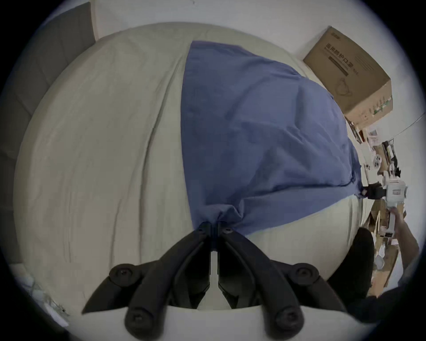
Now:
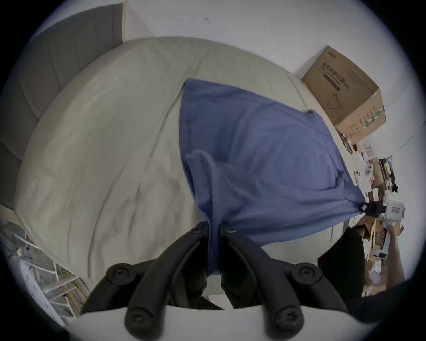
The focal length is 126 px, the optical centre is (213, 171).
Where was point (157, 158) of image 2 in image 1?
[148, 238]
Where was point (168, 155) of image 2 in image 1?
[162, 232]
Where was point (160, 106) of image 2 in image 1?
[134, 137]
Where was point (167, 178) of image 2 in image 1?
hidden
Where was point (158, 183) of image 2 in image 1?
hidden
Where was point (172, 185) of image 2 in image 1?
hidden
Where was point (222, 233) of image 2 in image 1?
on the gripper
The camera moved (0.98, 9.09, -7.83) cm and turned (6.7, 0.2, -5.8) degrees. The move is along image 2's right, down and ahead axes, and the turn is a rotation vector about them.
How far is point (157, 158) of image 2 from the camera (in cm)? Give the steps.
In image 1: (148, 238)
Lens distortion: too large to triangulate
Estimated depth ≈ 17.4 cm
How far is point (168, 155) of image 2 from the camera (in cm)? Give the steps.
In image 1: (162, 232)
Lens distortion: too large to triangulate
Estimated depth ≈ 18.1 cm
